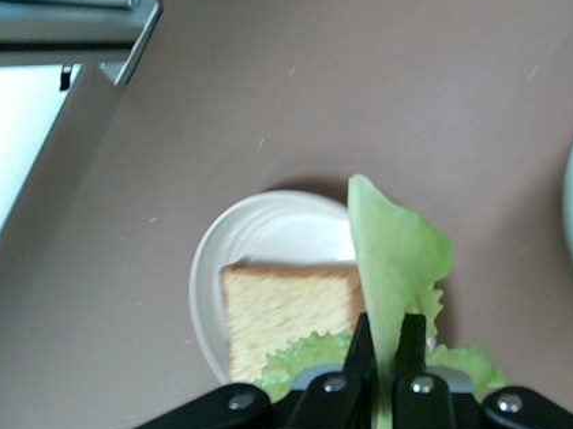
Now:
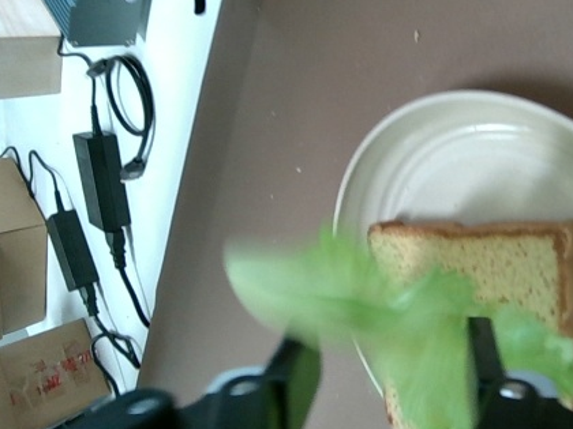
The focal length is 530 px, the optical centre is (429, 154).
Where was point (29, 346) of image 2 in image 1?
out of view
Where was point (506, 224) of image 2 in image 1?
[319, 268]
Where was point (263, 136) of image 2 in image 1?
[118, 190]
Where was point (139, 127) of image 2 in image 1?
out of view
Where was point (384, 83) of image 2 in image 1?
[234, 168]
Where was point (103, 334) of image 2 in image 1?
out of view
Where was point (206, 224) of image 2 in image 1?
[41, 256]
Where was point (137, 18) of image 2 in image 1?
out of view
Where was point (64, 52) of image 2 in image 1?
out of view
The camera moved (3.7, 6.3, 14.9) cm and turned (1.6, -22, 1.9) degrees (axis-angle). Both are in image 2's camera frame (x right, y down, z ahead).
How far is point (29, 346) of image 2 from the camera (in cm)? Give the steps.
Match in image 1: out of view, so can't triangulate
Depth by eye ≈ 76.5 cm
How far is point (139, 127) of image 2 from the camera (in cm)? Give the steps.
Match in image 1: out of view, so can't triangulate
Depth by eye ≈ 51.8 cm
